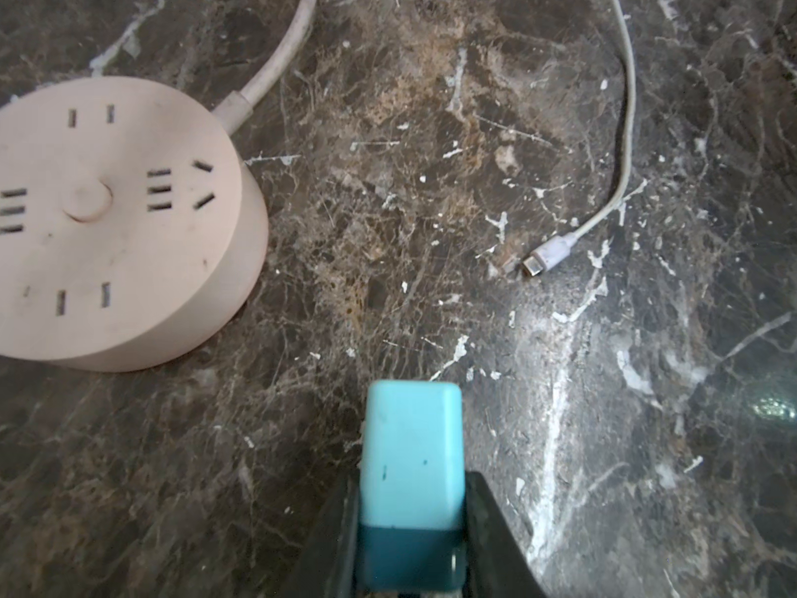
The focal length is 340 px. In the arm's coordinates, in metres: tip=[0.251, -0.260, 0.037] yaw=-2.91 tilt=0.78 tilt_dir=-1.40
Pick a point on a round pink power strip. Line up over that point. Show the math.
Round pink power strip: at (101, 210)
Going straight down, the gripper lands at: (409, 487)
Offset right in the image ~ -0.104 m
Offset up in the image ~ 0.079 m
Image right, in the arm's axes = (cos(yaw), sin(yaw)) = (cos(-2.91), sin(-2.91)) = (-0.973, -0.230)
Image up, in the arm's axes = (-sin(yaw), cos(yaw)) = (0.230, -0.973)
Move = offset right * image right + offset up * image up = -0.104 * (-0.973, -0.230) + 0.079 * (0.230, -0.973) = (0.119, -0.053) m
Goal = tip + move = (0.251, -0.260) + (0.119, -0.053) = (0.370, -0.313) m
Distance to move = sqrt(0.119**2 + (-0.053)**2) = 0.130 m
Already lined up (within 0.02 m)? 0.130 >= 0.02, so no
